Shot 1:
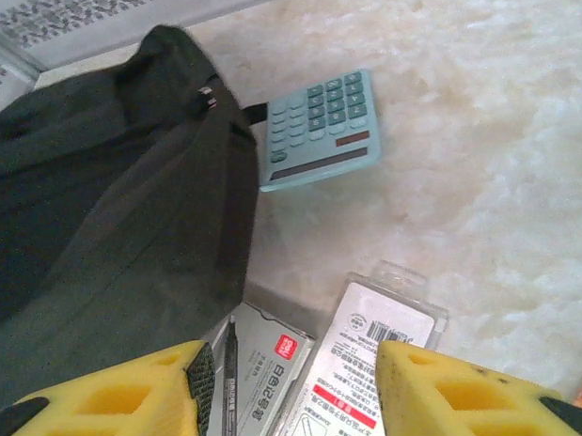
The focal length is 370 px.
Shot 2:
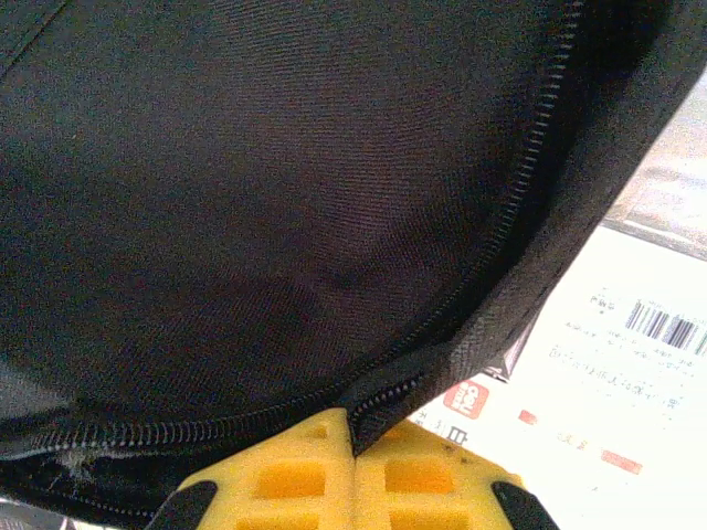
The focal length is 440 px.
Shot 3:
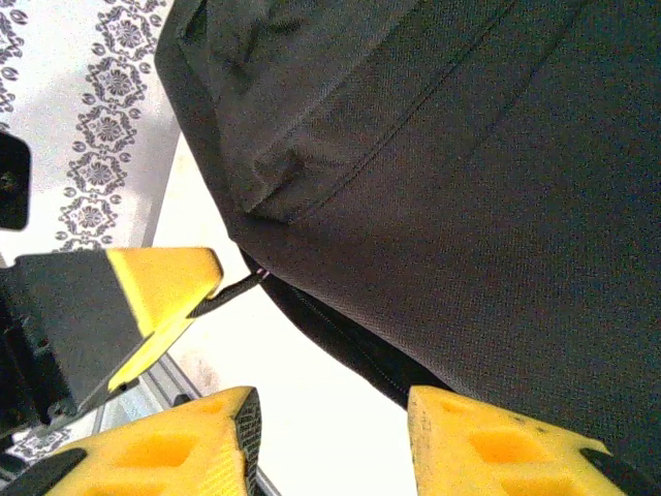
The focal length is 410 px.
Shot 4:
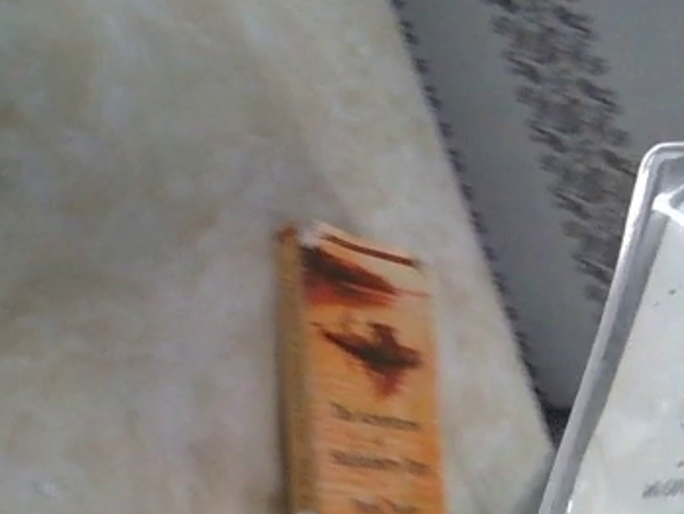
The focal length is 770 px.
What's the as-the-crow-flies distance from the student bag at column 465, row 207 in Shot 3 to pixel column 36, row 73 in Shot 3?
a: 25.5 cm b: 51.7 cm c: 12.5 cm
b
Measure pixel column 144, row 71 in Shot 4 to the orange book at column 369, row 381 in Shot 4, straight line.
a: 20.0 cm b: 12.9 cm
a
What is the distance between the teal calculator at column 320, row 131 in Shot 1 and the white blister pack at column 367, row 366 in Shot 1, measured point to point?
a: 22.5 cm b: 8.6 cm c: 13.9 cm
a
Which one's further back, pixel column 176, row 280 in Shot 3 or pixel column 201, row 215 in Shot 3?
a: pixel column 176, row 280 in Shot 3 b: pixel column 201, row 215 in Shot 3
b
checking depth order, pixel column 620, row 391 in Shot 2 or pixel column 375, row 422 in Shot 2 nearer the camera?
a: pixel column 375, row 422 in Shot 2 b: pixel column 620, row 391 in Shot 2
a
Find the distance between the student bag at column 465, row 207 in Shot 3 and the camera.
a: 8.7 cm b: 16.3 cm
b
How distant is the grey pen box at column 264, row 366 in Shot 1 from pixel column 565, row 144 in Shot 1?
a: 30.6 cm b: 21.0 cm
a
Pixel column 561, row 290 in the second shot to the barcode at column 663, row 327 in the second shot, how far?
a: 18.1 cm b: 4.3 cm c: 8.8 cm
b
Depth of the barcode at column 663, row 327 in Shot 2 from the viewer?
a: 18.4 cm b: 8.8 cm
a
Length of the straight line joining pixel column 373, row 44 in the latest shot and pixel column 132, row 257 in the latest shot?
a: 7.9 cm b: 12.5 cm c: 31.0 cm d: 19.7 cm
c
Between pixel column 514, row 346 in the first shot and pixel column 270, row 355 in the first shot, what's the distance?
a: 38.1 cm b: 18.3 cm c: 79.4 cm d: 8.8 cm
b
